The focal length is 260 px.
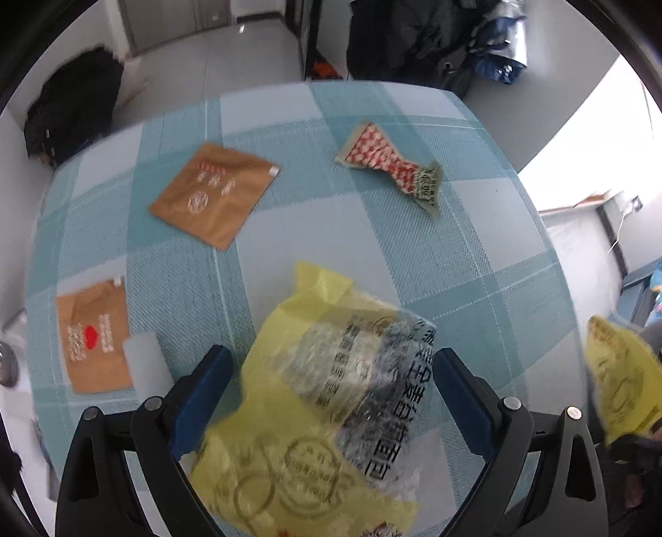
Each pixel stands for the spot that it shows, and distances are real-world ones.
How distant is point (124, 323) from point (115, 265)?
0.037 m

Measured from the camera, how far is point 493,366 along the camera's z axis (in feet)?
0.402

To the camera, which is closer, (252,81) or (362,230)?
(362,230)

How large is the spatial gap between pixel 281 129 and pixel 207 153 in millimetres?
54

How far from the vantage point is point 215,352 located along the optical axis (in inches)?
3.78

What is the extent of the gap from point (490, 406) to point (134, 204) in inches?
8.39

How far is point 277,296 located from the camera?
123 mm

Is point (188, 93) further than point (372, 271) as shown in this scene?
Yes

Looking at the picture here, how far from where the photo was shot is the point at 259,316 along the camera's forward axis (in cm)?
11.9

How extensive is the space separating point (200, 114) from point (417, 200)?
0.179m

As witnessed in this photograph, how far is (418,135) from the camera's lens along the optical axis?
0.576ft

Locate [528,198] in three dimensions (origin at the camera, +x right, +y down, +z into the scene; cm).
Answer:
(17.6, -6.6, 17.3)

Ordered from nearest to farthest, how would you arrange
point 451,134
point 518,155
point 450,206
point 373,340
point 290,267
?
point 373,340
point 290,267
point 450,206
point 451,134
point 518,155

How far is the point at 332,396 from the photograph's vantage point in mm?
89

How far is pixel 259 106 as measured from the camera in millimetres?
167

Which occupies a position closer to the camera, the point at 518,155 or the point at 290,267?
the point at 290,267

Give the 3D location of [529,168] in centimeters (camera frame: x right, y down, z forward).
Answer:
(32.3, -16.9, 30.2)

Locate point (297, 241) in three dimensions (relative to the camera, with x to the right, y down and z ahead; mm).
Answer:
(-17, -14, 134)

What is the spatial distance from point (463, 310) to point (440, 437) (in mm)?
74

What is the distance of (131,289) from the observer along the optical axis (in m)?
0.112

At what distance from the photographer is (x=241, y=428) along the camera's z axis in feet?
0.255

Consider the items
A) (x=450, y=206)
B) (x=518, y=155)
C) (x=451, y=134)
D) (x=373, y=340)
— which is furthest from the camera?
(x=518, y=155)

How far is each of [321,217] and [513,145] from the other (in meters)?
0.382
